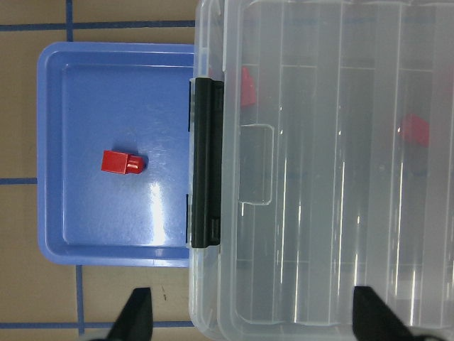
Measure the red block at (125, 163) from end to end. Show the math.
Real size: about 6.0 cm
Edges: (102, 160), (143, 166)
Size in the image = sqrt((143 - 102)^2 + (166 - 160)^2) = 41 px
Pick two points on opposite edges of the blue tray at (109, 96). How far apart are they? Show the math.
Real size: about 33.4 cm
Edges: (111, 264), (115, 43)
Size in the image = sqrt((115 - 111)^2 + (264 - 43)^2) = 221 px
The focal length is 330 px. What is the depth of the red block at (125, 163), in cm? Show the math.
Distance = focal length * real size / size in the image = 330 * 6.0 / 41 = 48.3 cm
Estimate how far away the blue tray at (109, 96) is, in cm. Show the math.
Distance = focal length * real size / size in the image = 330 * 33.4 / 221 = 49.9 cm
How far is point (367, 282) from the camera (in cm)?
35.2
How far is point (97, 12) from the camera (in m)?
0.509
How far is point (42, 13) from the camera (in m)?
0.510
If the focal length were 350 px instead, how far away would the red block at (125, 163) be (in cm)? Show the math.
Distance = focal length * real size / size in the image = 350 * 6.0 / 41 = 51.2 cm
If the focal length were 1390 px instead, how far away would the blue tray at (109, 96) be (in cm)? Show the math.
Distance = focal length * real size / size in the image = 1390 * 33.4 / 221 = 210.1 cm
